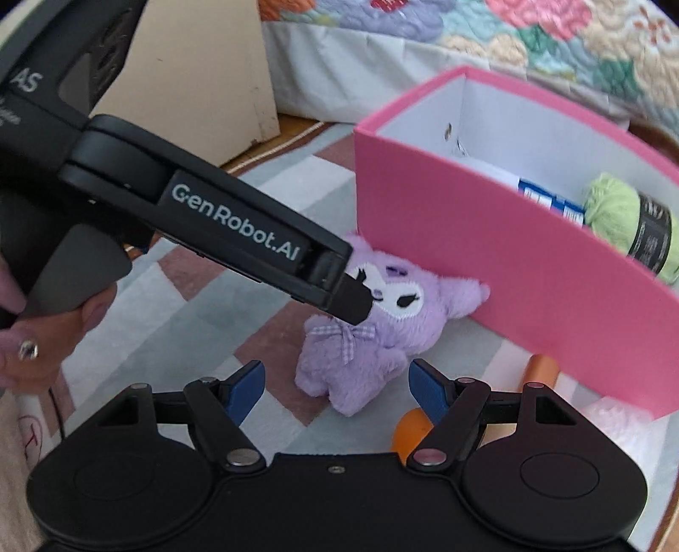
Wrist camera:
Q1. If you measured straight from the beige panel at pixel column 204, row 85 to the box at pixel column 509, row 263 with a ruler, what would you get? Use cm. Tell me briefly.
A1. About 32.5 centimeters, straight-line.

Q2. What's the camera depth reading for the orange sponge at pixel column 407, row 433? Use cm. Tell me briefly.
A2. 14.3 centimeters from the camera.

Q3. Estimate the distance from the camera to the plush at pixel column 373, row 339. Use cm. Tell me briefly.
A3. It's about 17.0 centimeters away.

